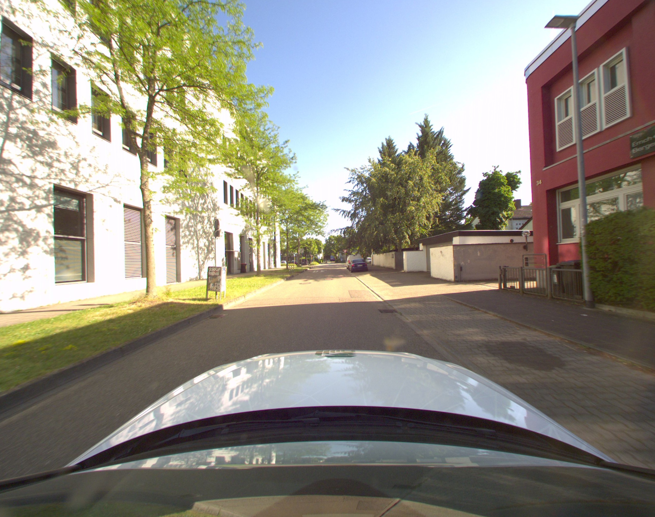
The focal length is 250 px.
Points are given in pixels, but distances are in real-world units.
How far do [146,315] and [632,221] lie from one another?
36.8 feet

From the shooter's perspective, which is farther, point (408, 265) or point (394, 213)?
point (394, 213)

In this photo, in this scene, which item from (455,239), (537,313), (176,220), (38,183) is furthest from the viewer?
(176,220)

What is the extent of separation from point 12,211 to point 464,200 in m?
30.6

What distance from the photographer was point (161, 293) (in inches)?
323

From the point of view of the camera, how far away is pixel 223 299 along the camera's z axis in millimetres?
8826

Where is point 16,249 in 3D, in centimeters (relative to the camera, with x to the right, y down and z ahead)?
(-1032, -26, 801)

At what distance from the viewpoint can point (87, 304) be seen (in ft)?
27.6

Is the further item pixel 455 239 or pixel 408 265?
pixel 408 265

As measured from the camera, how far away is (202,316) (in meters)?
6.97

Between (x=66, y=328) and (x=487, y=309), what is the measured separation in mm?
9842

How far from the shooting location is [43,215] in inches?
346

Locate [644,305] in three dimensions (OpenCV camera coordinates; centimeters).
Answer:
(635, 96, 498)

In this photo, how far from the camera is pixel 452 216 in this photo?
1037 inches

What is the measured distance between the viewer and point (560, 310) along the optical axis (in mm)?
5800

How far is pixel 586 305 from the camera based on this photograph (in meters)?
5.99

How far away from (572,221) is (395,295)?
6.70 metres

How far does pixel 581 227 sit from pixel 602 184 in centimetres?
448

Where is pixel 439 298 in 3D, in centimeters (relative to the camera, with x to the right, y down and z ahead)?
(369, 140, 839)

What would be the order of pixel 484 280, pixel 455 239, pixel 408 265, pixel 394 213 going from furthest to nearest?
pixel 394 213, pixel 408 265, pixel 455 239, pixel 484 280

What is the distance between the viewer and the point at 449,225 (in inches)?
1156

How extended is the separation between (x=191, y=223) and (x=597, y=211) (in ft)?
72.8

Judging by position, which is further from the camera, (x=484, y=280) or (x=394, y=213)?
(x=394, y=213)
